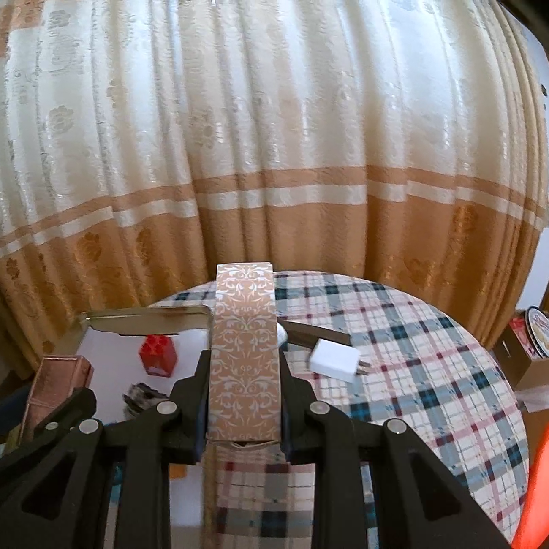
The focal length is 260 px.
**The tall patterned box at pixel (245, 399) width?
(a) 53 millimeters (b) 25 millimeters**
(b) 25 millimeters

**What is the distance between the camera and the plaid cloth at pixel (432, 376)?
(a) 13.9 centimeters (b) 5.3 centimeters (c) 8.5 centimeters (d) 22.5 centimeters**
(d) 22.5 centimeters

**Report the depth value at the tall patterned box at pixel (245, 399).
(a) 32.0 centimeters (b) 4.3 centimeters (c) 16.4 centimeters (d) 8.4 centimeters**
(d) 8.4 centimeters

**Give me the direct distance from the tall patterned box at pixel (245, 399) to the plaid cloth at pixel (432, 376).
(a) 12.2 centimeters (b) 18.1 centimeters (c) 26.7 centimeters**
(c) 26.7 centimeters

